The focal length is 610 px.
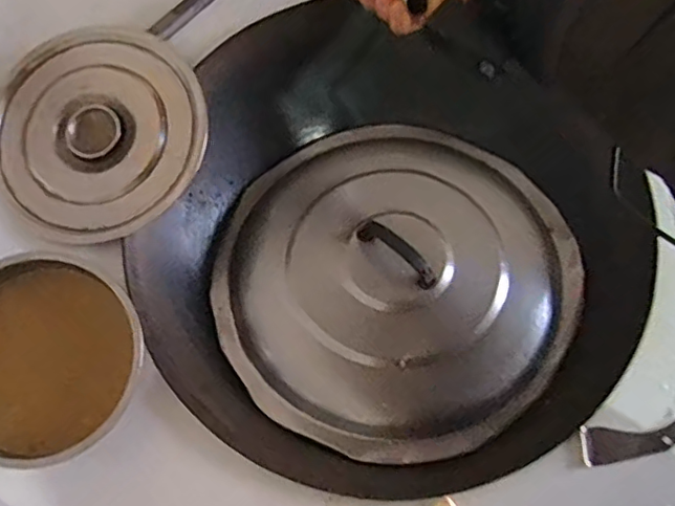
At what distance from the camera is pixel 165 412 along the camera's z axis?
61.8 centimetres

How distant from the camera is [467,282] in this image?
2.329 ft

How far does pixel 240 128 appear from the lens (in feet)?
2.613

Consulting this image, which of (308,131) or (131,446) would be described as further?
(308,131)

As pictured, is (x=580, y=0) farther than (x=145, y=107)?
No

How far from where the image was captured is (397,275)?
69.3 centimetres

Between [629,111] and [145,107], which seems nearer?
[629,111]

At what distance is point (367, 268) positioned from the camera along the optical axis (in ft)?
2.285

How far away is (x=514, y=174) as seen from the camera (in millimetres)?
801

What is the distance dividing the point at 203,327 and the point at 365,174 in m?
0.277

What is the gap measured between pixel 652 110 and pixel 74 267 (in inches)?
19.93

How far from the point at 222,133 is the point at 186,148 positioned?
0.099m

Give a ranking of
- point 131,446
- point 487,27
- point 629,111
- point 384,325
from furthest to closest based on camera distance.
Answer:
point 384,325, point 131,446, point 487,27, point 629,111

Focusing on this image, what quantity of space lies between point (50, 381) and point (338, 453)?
299mm

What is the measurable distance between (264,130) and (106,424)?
42.8 centimetres

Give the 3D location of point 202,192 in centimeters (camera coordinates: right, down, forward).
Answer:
(-17.0, -7.5, 77.8)

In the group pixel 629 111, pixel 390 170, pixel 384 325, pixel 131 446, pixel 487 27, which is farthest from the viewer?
pixel 390 170

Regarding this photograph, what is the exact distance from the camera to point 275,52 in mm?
787

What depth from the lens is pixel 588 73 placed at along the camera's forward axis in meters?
0.423

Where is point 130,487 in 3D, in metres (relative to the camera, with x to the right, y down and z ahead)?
(-0.212, 0.241, 0.606)

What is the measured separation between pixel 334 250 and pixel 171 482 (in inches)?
12.08

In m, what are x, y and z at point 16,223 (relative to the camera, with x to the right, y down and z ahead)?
(-0.363, -0.032, 0.695)

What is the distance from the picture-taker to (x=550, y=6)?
0.440 m
